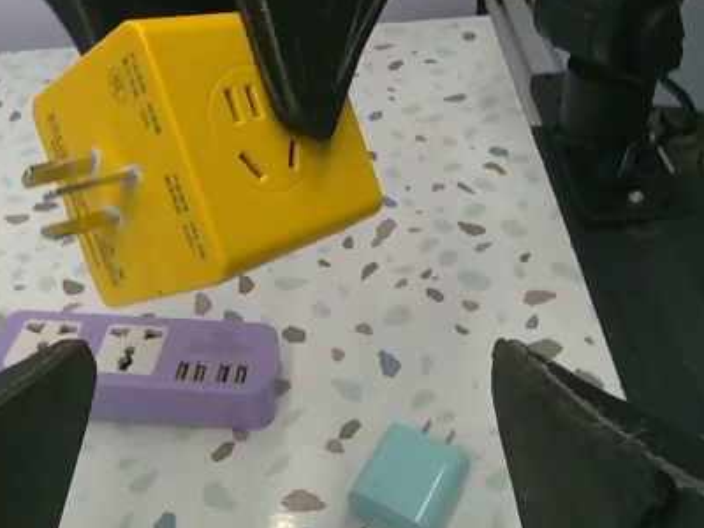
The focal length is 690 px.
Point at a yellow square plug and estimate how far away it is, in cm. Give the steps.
Position in the image: (185, 189)
Edges: (133, 21), (241, 272)
Span in the image = √((241 - 133)² + (272 - 21)²) = 273 px
Real span ≈ 5.7 cm
Depth = focal length · real span / span in the image = 690 · 5.7 / 273 = 14.4 cm
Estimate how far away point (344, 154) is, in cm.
17.3
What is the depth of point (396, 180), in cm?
52.0
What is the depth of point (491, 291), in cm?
42.6
